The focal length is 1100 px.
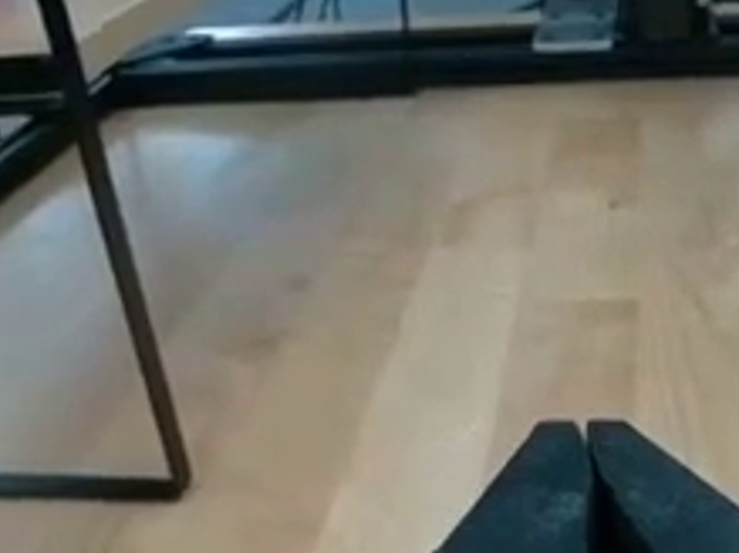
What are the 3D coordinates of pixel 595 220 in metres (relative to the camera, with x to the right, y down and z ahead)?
(0.106, -0.026, 0.503)

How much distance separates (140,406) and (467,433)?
12.6 centimetres

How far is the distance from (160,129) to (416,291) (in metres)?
0.301

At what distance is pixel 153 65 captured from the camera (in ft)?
2.496

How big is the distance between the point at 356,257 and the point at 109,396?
0.132 meters

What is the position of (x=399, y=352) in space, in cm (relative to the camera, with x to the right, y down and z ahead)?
(1.3, 3.0, 42.4)

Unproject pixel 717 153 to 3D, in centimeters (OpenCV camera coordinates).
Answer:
(18.3, -6.5, 55.9)

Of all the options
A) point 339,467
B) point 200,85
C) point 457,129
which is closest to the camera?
point 339,467

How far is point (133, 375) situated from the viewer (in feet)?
1.434

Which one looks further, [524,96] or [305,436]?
[524,96]

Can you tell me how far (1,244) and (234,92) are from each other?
22.1 cm

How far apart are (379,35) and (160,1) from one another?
411 mm

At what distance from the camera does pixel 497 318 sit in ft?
1.428

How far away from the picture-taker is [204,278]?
50.7 centimetres

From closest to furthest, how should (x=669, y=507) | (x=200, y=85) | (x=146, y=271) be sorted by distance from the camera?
(x=669, y=507)
(x=146, y=271)
(x=200, y=85)

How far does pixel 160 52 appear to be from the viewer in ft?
2.548

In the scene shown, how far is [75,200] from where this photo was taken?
61.6cm

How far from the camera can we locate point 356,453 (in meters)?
0.369

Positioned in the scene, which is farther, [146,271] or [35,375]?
[146,271]

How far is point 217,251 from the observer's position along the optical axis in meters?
0.532

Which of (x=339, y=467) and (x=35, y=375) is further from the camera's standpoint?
(x=35, y=375)

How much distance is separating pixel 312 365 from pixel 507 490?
0.337 meters

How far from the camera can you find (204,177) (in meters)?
0.624
